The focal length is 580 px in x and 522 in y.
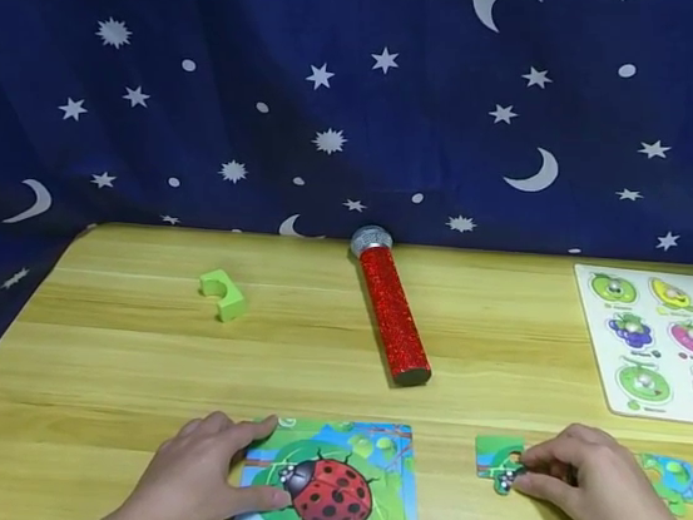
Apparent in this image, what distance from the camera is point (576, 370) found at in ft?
2.014

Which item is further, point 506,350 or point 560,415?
point 506,350

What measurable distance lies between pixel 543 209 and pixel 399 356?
278 millimetres

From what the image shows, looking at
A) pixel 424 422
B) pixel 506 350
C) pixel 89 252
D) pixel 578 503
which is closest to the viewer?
pixel 578 503

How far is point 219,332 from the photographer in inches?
25.23

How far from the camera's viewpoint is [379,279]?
0.657m

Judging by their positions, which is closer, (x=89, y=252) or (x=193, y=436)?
(x=193, y=436)

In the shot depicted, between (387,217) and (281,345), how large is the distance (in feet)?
0.691

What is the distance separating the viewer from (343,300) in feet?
2.240

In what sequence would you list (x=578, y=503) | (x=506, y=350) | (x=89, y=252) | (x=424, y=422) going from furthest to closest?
(x=89, y=252)
(x=506, y=350)
(x=424, y=422)
(x=578, y=503)

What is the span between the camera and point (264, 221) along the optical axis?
748 mm

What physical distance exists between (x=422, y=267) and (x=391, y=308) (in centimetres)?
12.0

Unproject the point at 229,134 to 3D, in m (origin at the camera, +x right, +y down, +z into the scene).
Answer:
(-0.132, -0.158, 0.640)

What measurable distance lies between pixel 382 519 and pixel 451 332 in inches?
8.93

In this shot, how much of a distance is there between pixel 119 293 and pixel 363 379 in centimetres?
30.8

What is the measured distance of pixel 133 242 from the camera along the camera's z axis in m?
0.752

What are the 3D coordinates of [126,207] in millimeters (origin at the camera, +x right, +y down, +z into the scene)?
(-281, -76, 732)

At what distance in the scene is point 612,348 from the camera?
0.631 m

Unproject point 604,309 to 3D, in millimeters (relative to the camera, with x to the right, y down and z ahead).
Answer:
(297, 63, 673)

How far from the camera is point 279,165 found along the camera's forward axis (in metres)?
0.660

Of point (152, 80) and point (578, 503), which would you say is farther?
point (152, 80)

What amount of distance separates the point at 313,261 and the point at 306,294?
65 millimetres

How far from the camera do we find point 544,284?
2.319 feet
